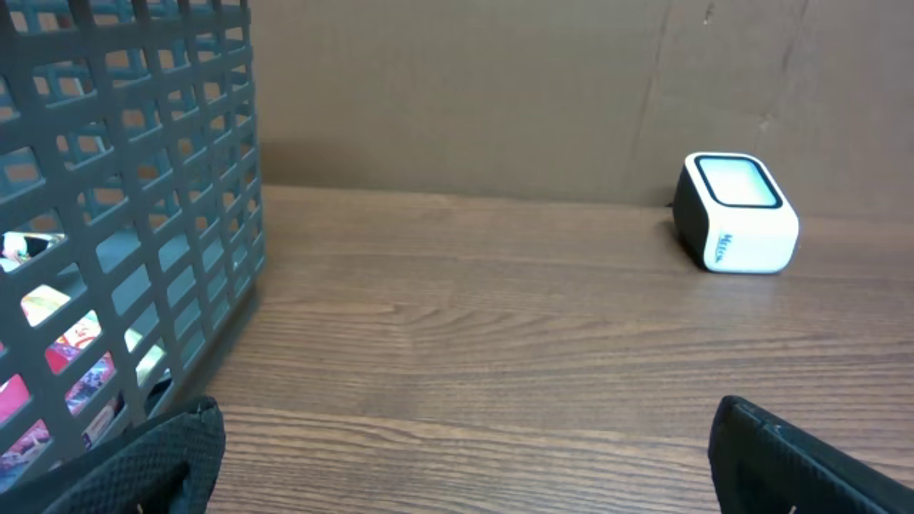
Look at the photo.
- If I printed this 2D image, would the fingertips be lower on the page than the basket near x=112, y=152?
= yes
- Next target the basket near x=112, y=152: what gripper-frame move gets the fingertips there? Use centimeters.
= left by 13.3, up by 3.1 and forward by 10.6
